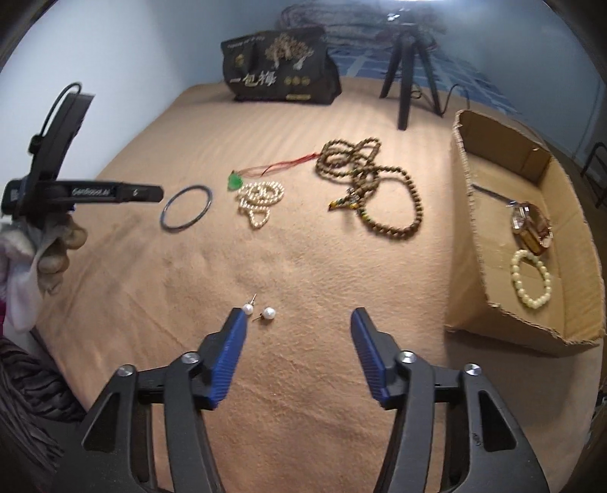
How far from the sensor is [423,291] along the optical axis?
0.527ft

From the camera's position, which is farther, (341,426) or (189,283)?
(189,283)

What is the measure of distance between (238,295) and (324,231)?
0.298 feet

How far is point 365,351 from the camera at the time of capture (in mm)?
88

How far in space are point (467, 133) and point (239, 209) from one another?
0.983 feet

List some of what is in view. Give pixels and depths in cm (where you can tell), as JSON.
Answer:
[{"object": "pale bead bracelet", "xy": [531, 278]}, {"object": "cardboard box", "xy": [467, 212], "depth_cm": 13.3}, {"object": "black tripod", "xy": [408, 71], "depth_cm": 23.6}]

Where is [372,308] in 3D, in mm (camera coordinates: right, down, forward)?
(54, 41, 161)

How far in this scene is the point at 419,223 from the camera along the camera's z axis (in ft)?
0.609

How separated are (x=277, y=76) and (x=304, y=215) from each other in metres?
0.317

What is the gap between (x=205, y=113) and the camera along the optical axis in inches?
15.95

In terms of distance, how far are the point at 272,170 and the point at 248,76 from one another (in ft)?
0.919

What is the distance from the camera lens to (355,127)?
292 millimetres

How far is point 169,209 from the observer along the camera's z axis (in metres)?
0.254

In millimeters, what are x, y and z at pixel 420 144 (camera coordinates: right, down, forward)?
(163, -144, 258)

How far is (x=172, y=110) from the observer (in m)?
0.473

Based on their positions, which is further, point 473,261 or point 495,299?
point 495,299

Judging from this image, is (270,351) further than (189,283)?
No

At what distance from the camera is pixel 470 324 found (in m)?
0.111
